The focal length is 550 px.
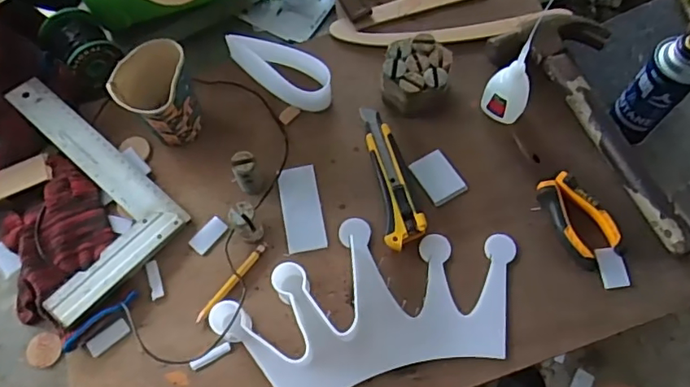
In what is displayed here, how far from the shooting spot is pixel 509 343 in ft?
1.632

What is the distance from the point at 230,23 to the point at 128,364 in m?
0.408

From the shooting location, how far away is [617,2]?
1.376 meters

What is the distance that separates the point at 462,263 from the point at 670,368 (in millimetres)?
945

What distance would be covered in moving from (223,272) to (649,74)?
55.6cm

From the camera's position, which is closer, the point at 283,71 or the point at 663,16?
the point at 283,71

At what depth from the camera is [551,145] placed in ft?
1.923

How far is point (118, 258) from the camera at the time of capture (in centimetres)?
52.6

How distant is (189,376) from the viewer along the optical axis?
497mm

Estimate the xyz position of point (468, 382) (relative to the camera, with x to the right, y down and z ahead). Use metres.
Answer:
(0.111, 0.171, 0.492)

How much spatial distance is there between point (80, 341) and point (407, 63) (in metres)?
0.416

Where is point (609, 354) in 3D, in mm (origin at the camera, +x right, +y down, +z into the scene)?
(583, 354, 1201)

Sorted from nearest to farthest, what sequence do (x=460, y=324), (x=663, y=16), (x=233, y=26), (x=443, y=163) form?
(x=460, y=324) → (x=443, y=163) → (x=233, y=26) → (x=663, y=16)

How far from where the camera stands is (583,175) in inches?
22.22

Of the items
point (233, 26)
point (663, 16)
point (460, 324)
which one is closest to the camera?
point (460, 324)

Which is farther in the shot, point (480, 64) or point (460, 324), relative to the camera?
point (480, 64)

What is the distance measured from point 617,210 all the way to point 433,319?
21.4 centimetres

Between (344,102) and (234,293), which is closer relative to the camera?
(234,293)

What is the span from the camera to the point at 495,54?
606 millimetres

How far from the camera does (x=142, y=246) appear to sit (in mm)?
533

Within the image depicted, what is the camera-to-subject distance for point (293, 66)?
0.583 meters

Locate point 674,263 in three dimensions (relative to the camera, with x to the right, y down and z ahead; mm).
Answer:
(310, 65, 513)

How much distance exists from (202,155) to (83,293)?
17.9 cm
